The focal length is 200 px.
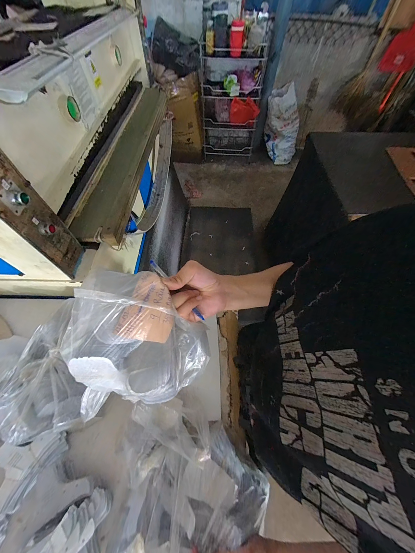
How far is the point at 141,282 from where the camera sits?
27.9 centimetres

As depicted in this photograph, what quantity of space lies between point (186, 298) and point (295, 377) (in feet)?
0.67

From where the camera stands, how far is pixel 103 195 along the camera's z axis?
71.3cm

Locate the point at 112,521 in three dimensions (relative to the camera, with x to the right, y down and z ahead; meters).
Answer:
(-0.204, 0.530, 0.428)

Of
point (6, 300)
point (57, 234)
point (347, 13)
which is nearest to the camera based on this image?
point (57, 234)

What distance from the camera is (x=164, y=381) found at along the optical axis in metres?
0.28

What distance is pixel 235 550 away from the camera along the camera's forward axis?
1.008 feet

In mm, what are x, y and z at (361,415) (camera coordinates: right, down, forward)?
(155, 141, 200)

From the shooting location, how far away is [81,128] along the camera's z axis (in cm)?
65.5

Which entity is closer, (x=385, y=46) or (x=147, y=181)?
(x=147, y=181)

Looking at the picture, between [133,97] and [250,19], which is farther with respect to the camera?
[250,19]

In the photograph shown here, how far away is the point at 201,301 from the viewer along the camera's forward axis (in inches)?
12.09

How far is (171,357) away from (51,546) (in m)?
0.36

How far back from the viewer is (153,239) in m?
1.19

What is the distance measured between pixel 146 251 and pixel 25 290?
53.4 centimetres

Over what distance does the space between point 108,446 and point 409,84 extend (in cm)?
310.0

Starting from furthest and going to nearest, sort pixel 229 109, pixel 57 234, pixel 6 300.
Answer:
1. pixel 229 109
2. pixel 6 300
3. pixel 57 234

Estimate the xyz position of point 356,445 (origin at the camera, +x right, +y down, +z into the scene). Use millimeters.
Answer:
(151, 171, 200)

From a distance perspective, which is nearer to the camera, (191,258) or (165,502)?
(165,502)

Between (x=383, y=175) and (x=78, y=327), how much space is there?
1.51 meters

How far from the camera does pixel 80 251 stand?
1.926ft

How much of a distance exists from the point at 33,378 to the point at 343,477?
593 millimetres

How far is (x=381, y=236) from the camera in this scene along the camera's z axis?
1.12 meters
